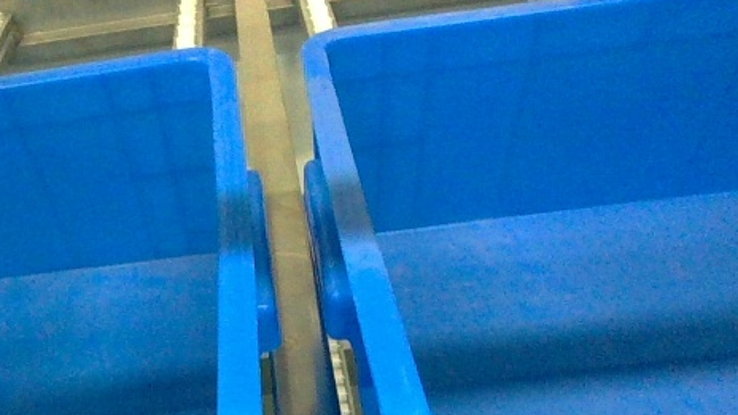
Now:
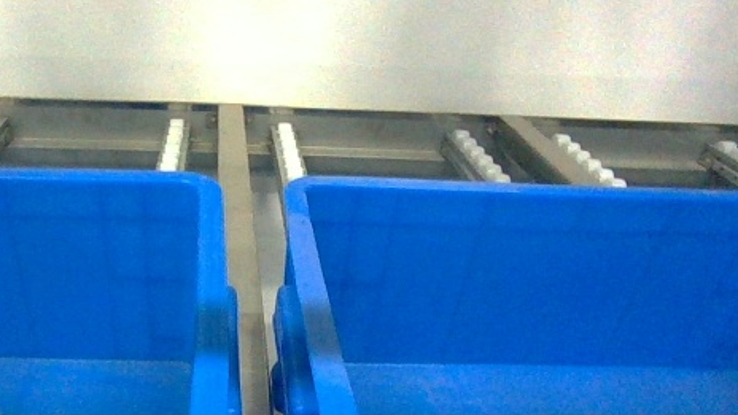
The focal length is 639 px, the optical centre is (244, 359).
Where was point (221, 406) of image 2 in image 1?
[250, 304]
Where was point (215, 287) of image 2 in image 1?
[234, 174]
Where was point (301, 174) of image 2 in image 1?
[328, 25]
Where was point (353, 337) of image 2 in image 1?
[398, 203]
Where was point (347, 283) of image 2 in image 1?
[384, 145]
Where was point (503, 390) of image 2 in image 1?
[567, 238]
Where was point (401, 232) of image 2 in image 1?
[439, 78]
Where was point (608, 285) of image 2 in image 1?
[687, 101]
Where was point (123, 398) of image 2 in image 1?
[167, 298]
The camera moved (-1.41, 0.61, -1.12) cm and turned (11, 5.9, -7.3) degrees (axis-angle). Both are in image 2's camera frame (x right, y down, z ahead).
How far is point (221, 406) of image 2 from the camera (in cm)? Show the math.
In image 1: (250, 304)
Lens distortion: small
With the camera's turn undone = (250, 304) rotated by (-11, -5.9, 7.3) degrees = (183, 424)
Parallax in x = 183 - 221 = -38 px
Pixels from centre = 183 - 244 = -61 px
Depth = (focal length · move right - pixels from centre · move ahead) / parallax = (639 · (-1.41) - (-61) · (-1.12)) / (-38) = (-900.99 - 68.32) / (-38) = -969.31 / (-38) = 25.5 cm
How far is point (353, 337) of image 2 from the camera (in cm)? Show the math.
In image 1: (398, 203)
Lens distortion: small
With the camera's turn undone = (398, 203) rotated by (-11, -5.9, 7.3) degrees = (337, 346)
Parallax in x = 337 - 353 = -16 px
Pixels from centre = 337 - 244 = 93 px
Depth = (focal length · move right - pixels from centre · move ahead) / parallax = (639 · (-1.41) - 93 · (-1.12)) / (-16) = (-900.99 - (-104.16)) / (-16) = -796.83 / (-16) = 49.8 cm
